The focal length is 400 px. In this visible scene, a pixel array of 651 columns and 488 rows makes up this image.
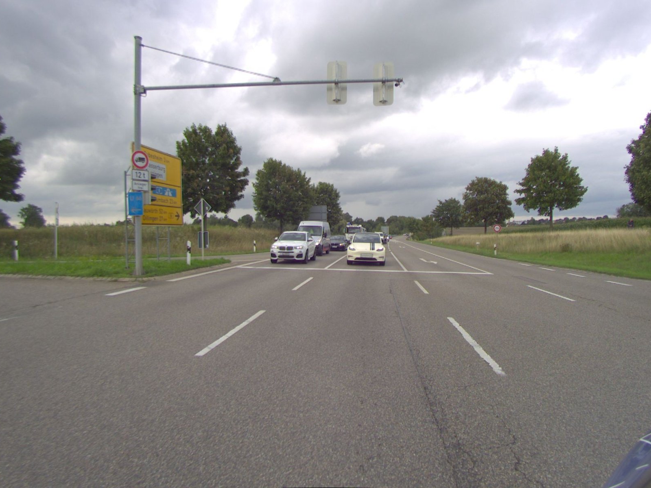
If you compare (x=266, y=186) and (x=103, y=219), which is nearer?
(x=103, y=219)

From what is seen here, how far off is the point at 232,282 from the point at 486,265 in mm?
14081

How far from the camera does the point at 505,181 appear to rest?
2563 inches

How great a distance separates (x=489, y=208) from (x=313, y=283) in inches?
2268

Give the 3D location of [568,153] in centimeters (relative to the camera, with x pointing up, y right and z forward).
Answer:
(935, 2608, 4311)

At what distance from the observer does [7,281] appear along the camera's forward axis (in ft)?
38.2

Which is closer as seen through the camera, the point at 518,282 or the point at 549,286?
the point at 549,286

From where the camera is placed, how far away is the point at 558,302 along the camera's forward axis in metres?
9.10

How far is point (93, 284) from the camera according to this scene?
36.9 ft

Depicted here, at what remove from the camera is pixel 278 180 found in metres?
52.7

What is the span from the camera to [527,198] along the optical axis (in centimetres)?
4480

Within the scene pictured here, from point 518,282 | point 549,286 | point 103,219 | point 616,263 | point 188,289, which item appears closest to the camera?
point 188,289

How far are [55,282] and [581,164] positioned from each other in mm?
47793

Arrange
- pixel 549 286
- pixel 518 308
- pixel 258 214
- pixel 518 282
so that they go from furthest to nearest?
pixel 258 214, pixel 518 282, pixel 549 286, pixel 518 308

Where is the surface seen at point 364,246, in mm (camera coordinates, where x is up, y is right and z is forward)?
(-118, 1901, 19801)

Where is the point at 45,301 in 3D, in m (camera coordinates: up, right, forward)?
(-1.14, -5.83, 8.46)

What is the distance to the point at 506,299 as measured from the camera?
31.3 ft

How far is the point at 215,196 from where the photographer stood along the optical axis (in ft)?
118

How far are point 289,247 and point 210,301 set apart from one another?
37.1 feet

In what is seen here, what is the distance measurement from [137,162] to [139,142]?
74 cm

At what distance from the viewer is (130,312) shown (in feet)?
23.8

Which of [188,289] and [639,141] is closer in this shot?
[188,289]

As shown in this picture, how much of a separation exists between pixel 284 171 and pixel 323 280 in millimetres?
42177
